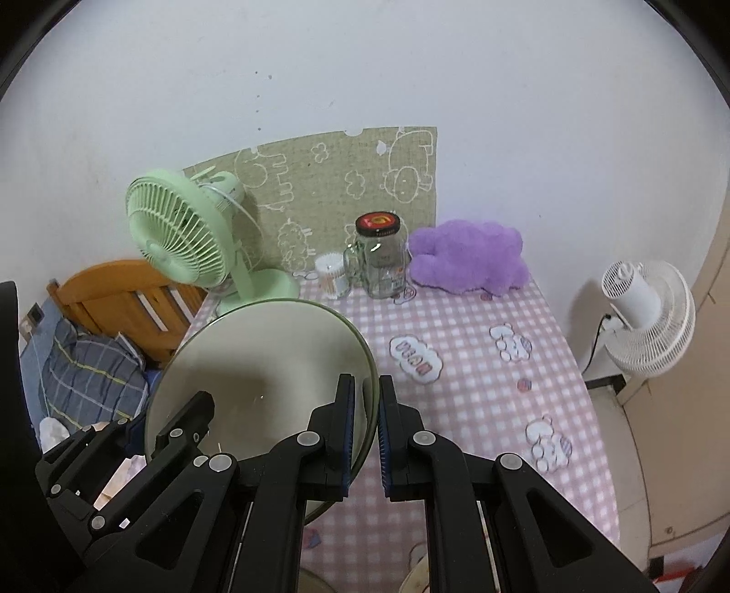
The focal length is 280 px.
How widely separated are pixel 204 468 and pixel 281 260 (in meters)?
0.56

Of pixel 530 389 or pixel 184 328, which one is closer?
pixel 530 389

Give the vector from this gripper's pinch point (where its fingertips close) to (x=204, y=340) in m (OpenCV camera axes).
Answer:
(-0.095, -0.020, 0.019)

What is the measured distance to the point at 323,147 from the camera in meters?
0.42

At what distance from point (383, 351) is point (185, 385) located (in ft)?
1.02

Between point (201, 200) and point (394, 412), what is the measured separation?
0.32m

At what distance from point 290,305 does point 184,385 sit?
81 mm

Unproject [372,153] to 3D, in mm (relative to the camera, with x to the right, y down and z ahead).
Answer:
(17, -271, 422)

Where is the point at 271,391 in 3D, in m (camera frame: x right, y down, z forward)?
(-0.058, 0.050, 0.167)

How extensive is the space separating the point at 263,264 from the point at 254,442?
500 millimetres

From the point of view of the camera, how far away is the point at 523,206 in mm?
461

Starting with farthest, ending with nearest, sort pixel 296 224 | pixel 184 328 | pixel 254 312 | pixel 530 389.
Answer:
pixel 184 328 → pixel 296 224 → pixel 530 389 → pixel 254 312

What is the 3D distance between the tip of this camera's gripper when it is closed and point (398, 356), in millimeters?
286

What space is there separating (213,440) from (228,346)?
60mm

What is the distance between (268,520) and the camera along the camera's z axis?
4.8cm

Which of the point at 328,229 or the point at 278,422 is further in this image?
the point at 328,229

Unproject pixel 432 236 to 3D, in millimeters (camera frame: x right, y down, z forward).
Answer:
(126, -136, 483)

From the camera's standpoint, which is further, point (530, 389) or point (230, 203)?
point (230, 203)

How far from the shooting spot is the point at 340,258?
0.48m

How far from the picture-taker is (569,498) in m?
0.21

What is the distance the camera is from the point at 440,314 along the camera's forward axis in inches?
18.05

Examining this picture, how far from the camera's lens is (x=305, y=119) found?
38.0 cm

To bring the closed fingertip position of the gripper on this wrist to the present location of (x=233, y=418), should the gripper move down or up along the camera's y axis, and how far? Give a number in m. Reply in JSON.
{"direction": "down", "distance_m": 0.031}

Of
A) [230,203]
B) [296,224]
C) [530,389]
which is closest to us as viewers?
[530,389]

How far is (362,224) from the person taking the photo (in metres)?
0.42

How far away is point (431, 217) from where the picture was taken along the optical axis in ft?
1.64

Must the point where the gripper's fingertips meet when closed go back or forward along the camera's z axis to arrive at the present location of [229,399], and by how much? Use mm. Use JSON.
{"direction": "forward", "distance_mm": 29}
